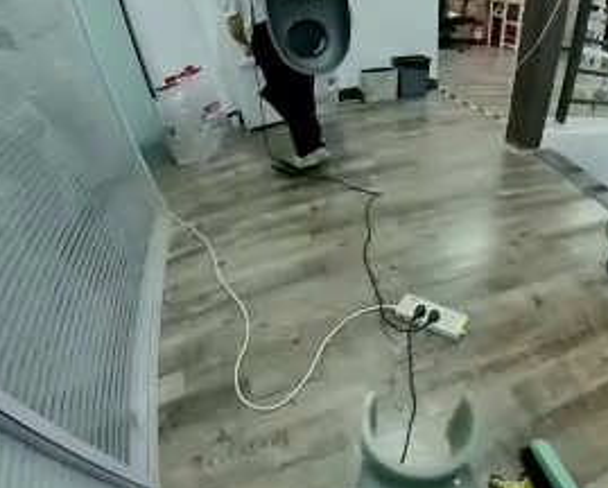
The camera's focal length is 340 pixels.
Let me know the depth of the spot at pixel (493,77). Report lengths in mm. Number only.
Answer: 3075
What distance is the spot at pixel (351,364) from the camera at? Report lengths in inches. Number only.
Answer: 33.5
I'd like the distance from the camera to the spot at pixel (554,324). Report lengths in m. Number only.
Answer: 0.795
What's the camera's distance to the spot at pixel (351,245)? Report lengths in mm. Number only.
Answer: 1265
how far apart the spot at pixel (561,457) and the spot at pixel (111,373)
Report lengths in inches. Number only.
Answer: 45.4
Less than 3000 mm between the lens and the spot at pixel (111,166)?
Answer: yes
